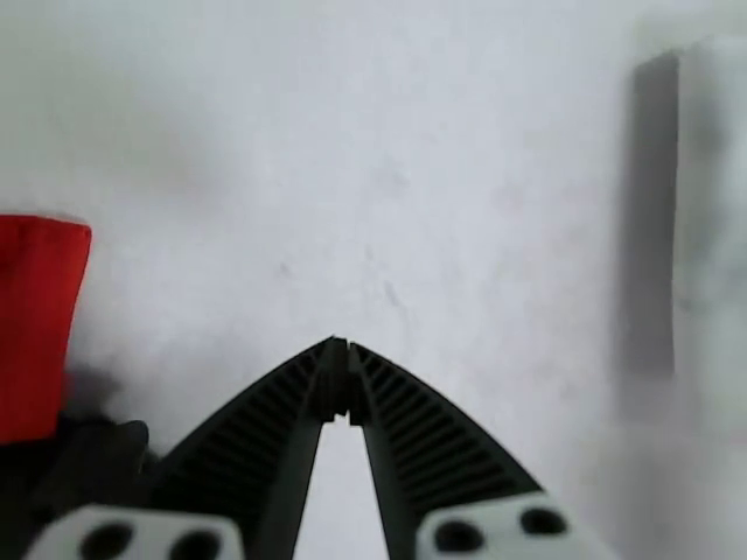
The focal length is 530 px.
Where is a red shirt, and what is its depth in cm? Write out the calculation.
Pixel: (35, 316)
Opposite edges: (46, 217), (46, 436)
Span in the image = 436 − 217 = 219 px
Physical span ≈ 7.4 cm
Depth = focal length × physical span ÷ span in the image = 530 × 7.4 ÷ 219 = 17.9 cm
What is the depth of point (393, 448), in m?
0.095
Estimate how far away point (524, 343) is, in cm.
19.2
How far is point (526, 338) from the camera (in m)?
0.191
